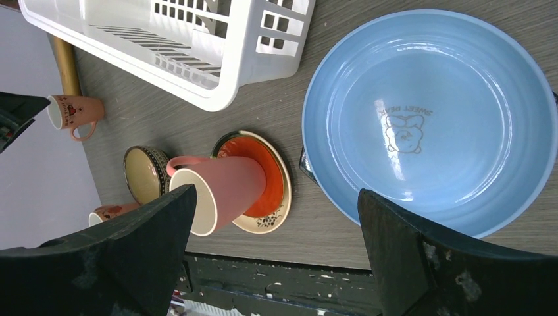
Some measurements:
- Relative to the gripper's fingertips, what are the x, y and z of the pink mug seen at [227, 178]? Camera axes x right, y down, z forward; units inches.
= (-2.3, 0.2, 7.0)
